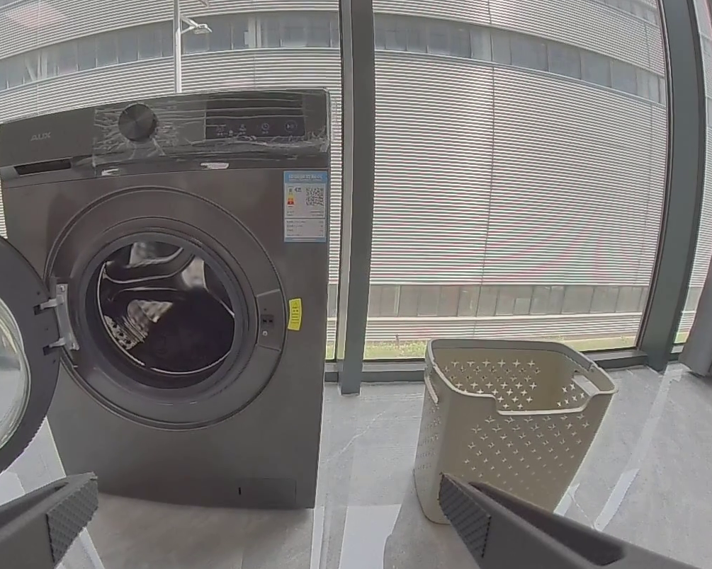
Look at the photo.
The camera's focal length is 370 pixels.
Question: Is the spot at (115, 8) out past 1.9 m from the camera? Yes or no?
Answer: no

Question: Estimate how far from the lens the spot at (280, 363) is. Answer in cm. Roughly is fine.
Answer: about 62 cm

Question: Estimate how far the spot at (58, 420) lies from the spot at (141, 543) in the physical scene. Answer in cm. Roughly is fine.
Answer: about 32 cm

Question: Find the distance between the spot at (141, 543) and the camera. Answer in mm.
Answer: about 564 mm

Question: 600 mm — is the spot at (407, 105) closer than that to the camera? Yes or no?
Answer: no

